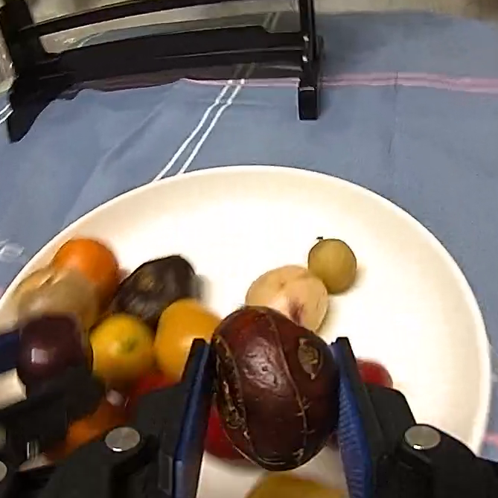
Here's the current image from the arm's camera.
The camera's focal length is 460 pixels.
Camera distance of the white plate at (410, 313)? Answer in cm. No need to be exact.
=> 22 centimeters
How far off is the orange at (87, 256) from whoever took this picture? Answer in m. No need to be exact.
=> 0.23 meters
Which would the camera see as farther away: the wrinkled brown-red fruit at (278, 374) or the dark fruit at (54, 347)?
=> the dark fruit
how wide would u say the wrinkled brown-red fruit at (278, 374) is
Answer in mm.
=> 29 millimeters
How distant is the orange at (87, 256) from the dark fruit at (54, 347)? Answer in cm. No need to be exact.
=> 10 centimeters
